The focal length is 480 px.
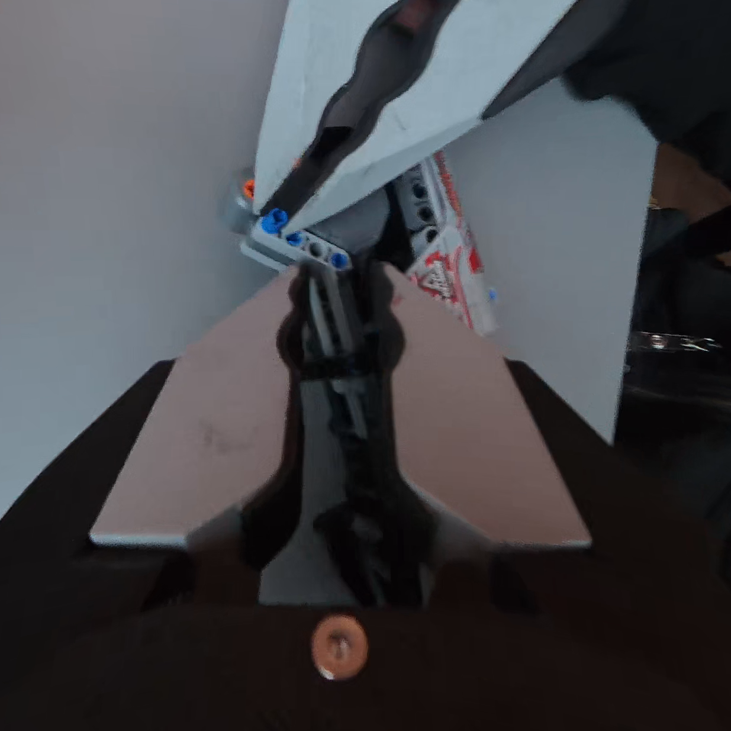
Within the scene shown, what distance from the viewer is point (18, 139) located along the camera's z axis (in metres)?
0.141

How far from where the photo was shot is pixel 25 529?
0.215 ft

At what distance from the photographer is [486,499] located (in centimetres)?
7.2

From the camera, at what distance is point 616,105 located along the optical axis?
0.289 meters

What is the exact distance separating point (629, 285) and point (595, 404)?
0.077 metres

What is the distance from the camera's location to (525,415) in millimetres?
85

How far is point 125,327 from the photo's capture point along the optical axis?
15.5 cm

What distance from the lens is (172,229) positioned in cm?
16.3

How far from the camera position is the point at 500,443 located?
80 mm

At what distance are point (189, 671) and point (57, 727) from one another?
1.2cm

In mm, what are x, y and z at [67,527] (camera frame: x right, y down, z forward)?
(-41, 21, 66)

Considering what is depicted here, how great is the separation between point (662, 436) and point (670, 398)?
2.8 centimetres

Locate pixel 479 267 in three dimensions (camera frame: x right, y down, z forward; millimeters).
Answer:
(40, -36, 166)

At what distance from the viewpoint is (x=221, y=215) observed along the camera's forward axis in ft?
0.560

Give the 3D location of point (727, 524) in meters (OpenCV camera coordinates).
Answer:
(0.208, 0.088, 0.298)
